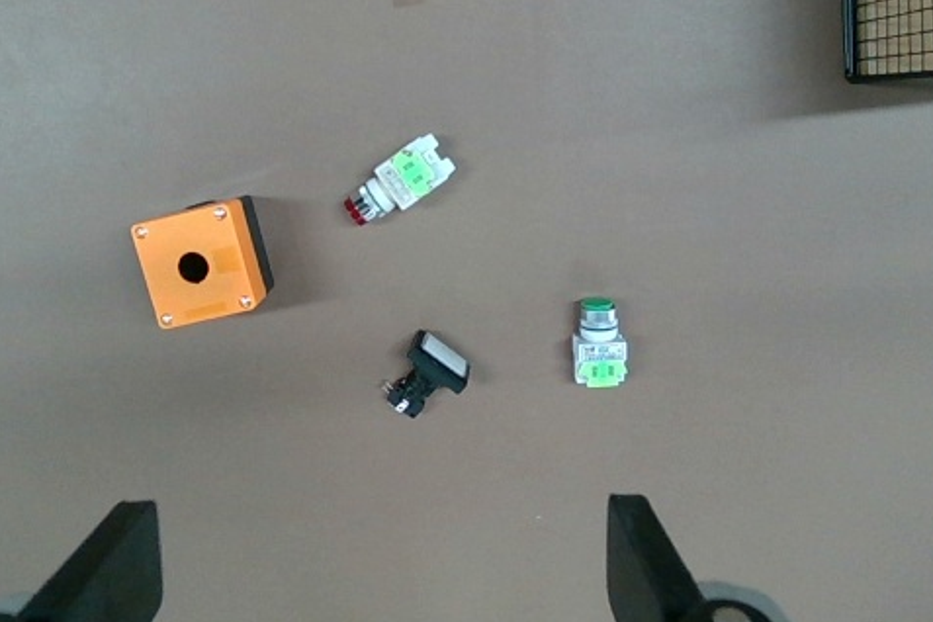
Would a gripper nudging the box at <200, 261> straight to the image's vertical midline push it right or left?
right
If this photo were flipped left to right, which half would the part of the box at <200, 261> appear in, right or left?
right
